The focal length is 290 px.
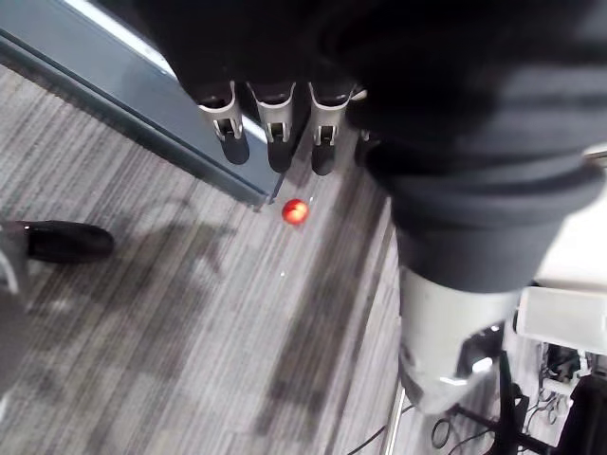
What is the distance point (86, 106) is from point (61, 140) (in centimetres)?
7.2

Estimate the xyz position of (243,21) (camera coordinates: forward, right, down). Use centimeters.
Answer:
(6.2, -1.5, -4.6)

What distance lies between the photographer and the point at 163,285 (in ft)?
1.760

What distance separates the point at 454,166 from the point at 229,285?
57.9 cm

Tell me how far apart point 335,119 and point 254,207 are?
0.509 metres

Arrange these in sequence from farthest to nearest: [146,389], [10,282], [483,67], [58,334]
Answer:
[146,389] → [58,334] → [10,282] → [483,67]

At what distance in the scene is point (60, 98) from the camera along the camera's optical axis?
1.547ft

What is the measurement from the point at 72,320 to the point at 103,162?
271 millimetres

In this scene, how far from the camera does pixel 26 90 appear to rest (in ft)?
1.476

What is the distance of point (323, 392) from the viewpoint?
693mm

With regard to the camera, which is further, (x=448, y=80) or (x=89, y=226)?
(x=89, y=226)

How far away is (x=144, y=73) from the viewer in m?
0.409

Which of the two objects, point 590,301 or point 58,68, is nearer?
point 58,68

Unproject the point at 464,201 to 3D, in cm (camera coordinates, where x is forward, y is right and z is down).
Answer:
(6.6, 3.5, -0.8)

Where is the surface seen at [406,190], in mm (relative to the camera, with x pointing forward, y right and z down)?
(72, 23, -11)

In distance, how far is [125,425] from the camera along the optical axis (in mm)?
499

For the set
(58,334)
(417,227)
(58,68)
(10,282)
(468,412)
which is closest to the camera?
(417,227)

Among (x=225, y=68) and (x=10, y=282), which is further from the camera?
(x=10, y=282)

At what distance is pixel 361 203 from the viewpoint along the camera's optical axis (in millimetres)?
773

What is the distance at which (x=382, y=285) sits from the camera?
31.22 inches

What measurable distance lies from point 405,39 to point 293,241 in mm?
623

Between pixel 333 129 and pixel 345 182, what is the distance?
0.618 metres

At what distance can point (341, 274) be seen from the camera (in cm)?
73.0
